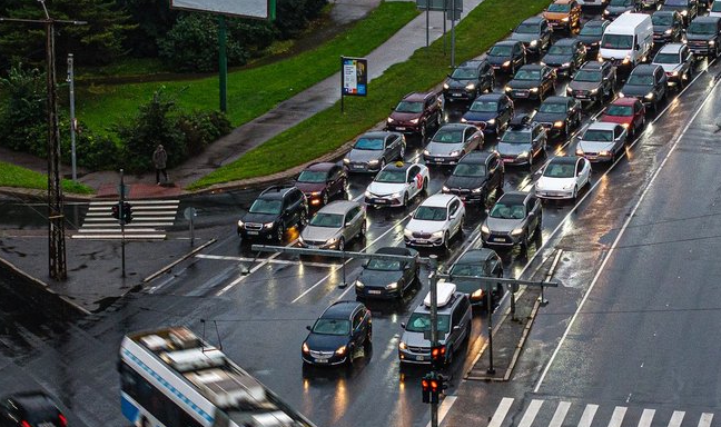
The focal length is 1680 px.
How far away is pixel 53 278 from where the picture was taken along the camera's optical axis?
6557 centimetres

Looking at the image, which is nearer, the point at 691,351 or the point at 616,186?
the point at 691,351

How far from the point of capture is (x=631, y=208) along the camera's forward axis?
71423mm

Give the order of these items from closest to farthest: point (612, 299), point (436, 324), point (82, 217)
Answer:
1. point (436, 324)
2. point (612, 299)
3. point (82, 217)

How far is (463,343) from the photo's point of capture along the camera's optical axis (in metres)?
58.1

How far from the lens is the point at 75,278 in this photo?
65846mm

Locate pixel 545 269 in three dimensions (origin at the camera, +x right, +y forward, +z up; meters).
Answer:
(7.18, 64.93, -2.18)

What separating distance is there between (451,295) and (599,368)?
235 inches

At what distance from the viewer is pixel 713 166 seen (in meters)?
76.0

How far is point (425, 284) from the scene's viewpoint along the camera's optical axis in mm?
63684

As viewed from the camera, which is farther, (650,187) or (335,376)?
(650,187)

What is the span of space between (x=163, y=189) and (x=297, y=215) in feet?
29.6

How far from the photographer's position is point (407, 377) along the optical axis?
2200 inches

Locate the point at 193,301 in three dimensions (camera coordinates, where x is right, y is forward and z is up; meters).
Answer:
(-6.21, 62.94, -3.28)

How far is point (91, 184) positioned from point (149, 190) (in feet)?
10.1

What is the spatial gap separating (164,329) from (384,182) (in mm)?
23204

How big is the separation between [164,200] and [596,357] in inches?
996

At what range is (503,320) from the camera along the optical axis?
6036 cm

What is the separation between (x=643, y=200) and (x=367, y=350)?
19.5m

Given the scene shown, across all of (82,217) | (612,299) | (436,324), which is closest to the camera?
(436,324)

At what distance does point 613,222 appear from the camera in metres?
69.9

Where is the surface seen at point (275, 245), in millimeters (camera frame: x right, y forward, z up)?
(-3448, 68617, -1287)

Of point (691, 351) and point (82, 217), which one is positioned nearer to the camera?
point (691, 351)
